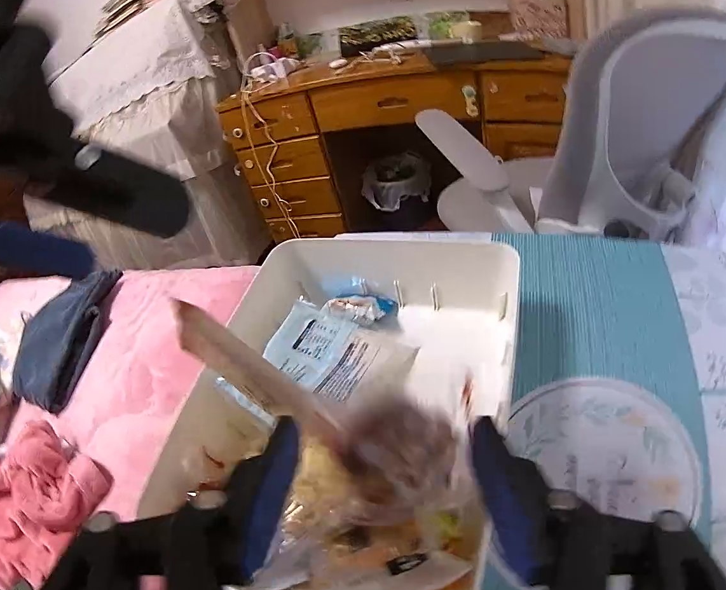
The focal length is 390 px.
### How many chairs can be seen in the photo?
One

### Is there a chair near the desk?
Yes, there is.

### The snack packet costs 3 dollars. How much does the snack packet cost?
3 dollars

### Tell me the distance from the camera to point (316, 184).
About 50.8 inches.

### the spot at (605, 458) further than 5 inches from cam
(yes/no)
Yes.

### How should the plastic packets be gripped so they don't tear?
Gently, with light pressure.

